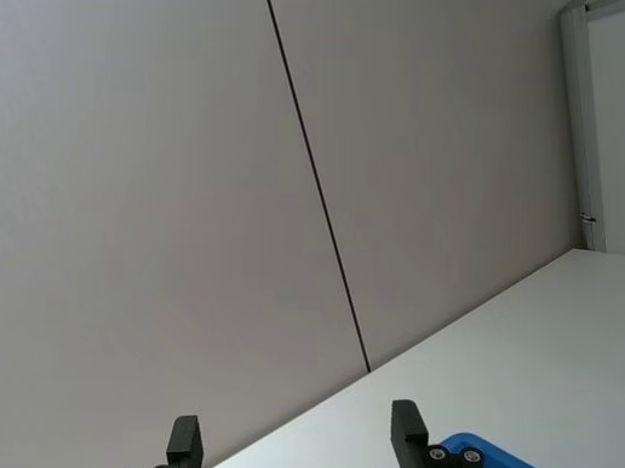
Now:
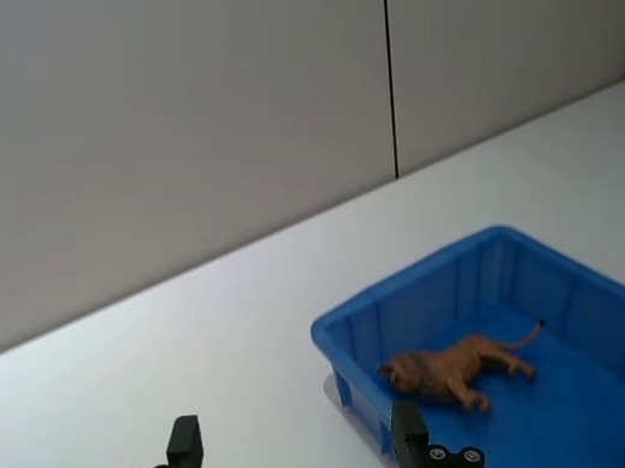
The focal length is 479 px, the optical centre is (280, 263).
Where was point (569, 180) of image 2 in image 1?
[532, 360]
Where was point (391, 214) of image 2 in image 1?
[366, 413]
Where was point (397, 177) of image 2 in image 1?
[369, 370]
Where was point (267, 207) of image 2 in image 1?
[242, 418]
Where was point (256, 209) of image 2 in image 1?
[231, 422]
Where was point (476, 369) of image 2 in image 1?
out of view
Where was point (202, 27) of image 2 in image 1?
[166, 266]
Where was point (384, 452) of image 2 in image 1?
out of view
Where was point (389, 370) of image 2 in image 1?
out of view
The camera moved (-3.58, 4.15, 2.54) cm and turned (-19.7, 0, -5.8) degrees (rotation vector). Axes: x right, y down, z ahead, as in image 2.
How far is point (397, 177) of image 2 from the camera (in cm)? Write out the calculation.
In image 1: (369, 370)
Lens distortion: small
With the camera's turn undone = (369, 370) rotated by (19.7, 0, 5.8) degrees = (365, 212)
Parallax in y = 212 - 177 = 35 px
Pixels from centre = 212 - 263 = -51 px
Depth = (focal length * move down - pixels from centre * move ahead) / parallax = (479 * 4.15 - (-51) * 2.54) / 35 = (1987.85 - (-129.54)) / 35 = 2117.39 / 35 = 60.5 cm
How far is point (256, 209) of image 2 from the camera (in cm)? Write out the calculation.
In image 1: (231, 422)
Lens distortion: small
With the camera's turn undone = (231, 422) rotated by (19.7, 0, 5.8) degrees = (226, 247)
Parallax in y = 247 - 209 = 38 px
Pixels from centre = 247 - 263 = -16 px
Depth = (focal length * move down - pixels from centre * move ahead) / parallax = (479 * 4.15 - (-16) * 2.54) / 38 = (1987.85 - (-40.64)) / 38 = 2028.49 / 38 = 53.4 cm
